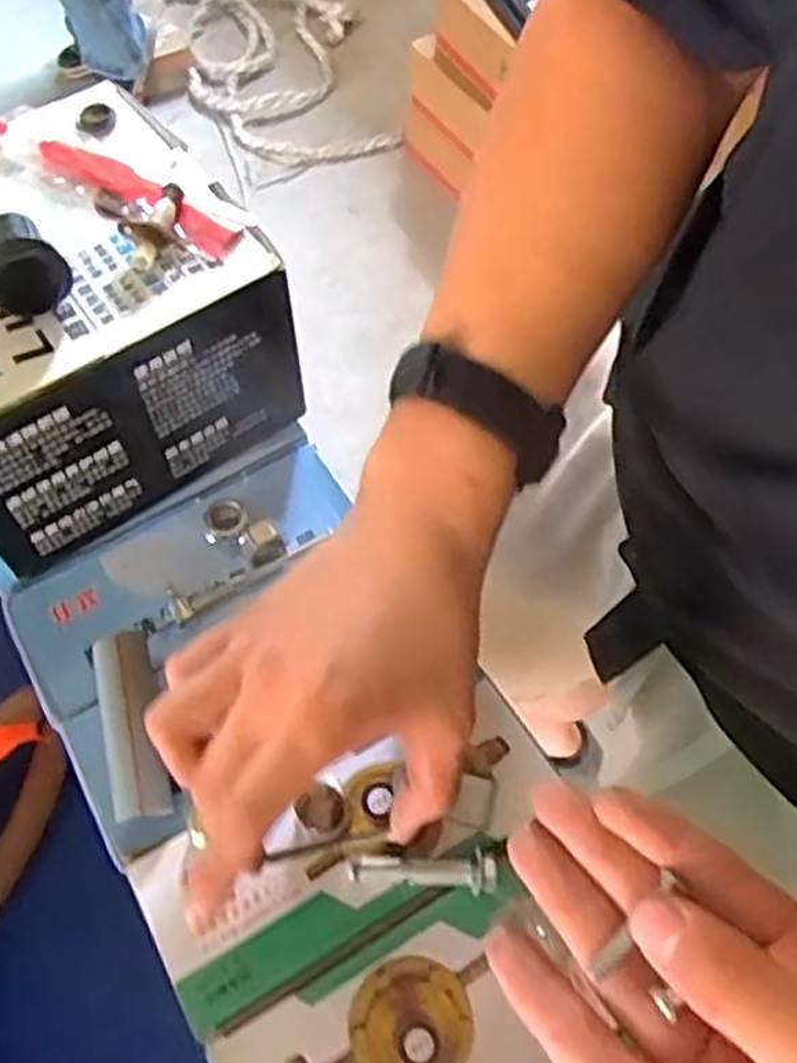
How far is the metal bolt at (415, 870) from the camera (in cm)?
36.7
